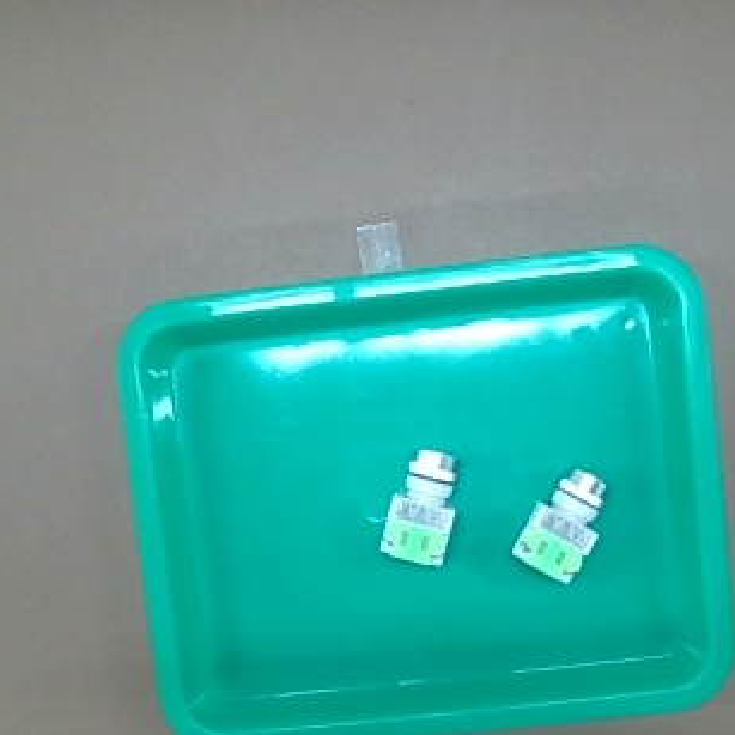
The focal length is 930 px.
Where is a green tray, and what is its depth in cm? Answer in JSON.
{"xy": [281, 405], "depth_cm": 55.1}
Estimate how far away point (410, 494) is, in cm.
52.7
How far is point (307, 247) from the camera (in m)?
0.547
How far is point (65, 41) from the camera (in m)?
0.545
